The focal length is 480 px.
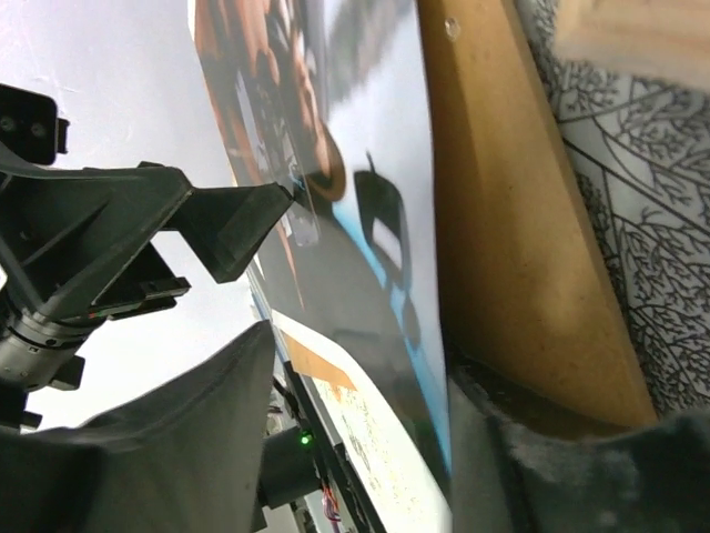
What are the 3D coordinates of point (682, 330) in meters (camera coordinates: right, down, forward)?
(0.051, 0.010, 0.075)

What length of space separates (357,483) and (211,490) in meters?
0.33

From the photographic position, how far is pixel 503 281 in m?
0.11

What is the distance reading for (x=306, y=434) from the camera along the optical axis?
1.458 feet

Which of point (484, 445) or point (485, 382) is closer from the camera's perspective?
point (484, 445)

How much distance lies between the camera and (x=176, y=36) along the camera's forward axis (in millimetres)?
487

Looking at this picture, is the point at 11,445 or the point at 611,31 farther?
the point at 611,31

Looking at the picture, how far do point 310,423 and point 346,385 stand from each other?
0.18m

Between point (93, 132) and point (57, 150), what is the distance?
23.2 centimetres

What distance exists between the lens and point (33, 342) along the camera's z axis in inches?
10.82

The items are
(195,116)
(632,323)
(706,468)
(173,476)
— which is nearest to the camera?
(706,468)

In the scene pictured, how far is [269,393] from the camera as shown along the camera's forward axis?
5.47 inches

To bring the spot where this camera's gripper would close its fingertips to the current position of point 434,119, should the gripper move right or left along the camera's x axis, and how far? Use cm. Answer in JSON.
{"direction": "right", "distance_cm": 2.2}

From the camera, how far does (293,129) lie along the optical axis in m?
0.23

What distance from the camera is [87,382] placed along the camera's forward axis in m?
0.68

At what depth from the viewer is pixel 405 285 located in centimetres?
15.1

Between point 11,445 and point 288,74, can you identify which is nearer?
point 11,445

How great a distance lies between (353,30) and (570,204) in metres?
0.09

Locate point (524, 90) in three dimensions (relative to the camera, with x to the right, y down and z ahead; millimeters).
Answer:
(30, -31, 85)

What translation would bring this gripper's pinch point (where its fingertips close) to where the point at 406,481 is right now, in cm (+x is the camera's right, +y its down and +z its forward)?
(2.9, 8.6, 8.7)

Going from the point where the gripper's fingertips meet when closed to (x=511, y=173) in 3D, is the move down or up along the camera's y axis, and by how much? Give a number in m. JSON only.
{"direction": "up", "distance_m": 0.038}

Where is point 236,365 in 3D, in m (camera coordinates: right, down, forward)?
(-0.025, 0.021, 0.102)

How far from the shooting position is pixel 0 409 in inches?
11.18

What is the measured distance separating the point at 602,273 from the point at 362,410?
0.713 feet

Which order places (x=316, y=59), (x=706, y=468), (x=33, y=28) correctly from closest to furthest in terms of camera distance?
1. (x=706, y=468)
2. (x=316, y=59)
3. (x=33, y=28)

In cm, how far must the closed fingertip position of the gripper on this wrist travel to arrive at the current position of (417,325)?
2.3
